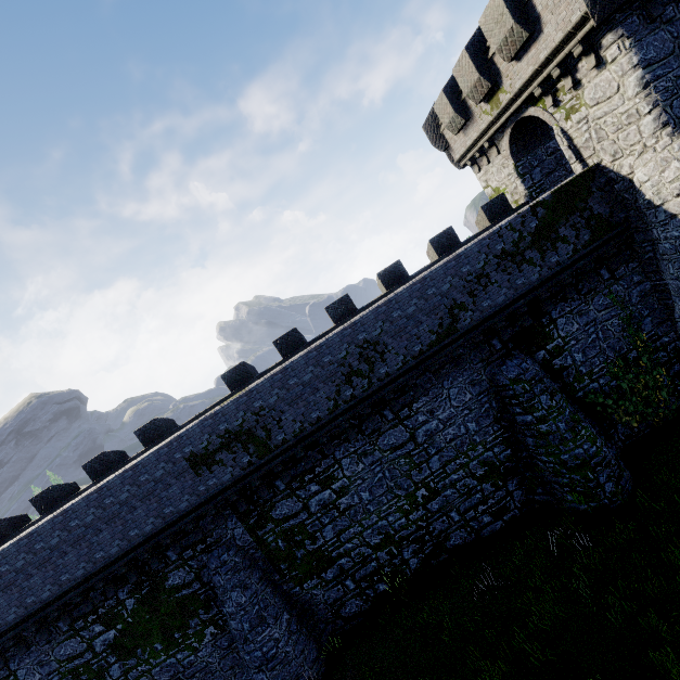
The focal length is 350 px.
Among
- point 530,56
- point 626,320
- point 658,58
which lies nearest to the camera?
point 658,58

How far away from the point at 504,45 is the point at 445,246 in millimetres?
7461

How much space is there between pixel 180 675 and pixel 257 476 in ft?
29.3

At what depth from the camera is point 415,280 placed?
12.6 metres

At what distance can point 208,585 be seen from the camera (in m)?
13.5

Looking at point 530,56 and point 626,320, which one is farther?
point 626,320

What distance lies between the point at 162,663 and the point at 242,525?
646 cm

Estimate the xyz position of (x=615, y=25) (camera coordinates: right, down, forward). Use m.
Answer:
(7.88, -8.98, 9.98)

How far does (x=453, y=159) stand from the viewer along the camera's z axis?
19543 mm

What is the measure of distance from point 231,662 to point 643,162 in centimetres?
2344

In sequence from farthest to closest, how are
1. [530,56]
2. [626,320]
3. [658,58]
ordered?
[626,320]
[530,56]
[658,58]

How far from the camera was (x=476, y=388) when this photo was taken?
44.4ft

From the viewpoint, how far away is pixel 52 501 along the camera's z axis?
1673 centimetres

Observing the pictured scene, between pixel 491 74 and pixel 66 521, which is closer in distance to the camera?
pixel 66 521

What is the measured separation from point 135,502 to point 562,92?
21.3 metres

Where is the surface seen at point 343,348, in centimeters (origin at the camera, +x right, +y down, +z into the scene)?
(13, 33, 1265)

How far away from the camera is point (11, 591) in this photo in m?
12.6

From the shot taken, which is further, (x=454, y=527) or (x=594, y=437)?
(x=454, y=527)

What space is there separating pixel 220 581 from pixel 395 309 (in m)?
12.0

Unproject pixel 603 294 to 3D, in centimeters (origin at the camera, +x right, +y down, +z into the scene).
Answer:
(1024, -176, 1347)

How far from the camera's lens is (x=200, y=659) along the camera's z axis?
13.7 metres

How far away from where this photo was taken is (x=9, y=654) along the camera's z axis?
1330 centimetres

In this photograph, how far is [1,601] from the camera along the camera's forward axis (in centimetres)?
1264
